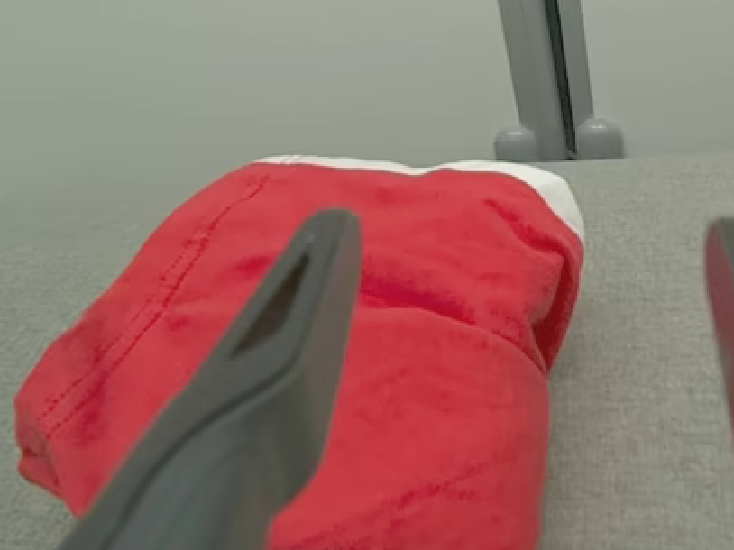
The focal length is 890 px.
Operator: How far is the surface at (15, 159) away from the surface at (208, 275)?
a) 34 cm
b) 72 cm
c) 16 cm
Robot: b) 72 cm
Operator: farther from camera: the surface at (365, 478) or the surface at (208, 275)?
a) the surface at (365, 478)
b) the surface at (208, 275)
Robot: b) the surface at (208, 275)
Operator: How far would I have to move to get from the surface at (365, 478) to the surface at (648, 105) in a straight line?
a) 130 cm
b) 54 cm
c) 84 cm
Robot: b) 54 cm
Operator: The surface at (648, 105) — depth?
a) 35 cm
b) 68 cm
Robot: b) 68 cm
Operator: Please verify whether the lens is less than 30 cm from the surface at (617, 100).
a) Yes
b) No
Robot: b) No
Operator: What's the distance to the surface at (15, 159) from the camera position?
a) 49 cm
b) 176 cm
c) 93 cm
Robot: c) 93 cm
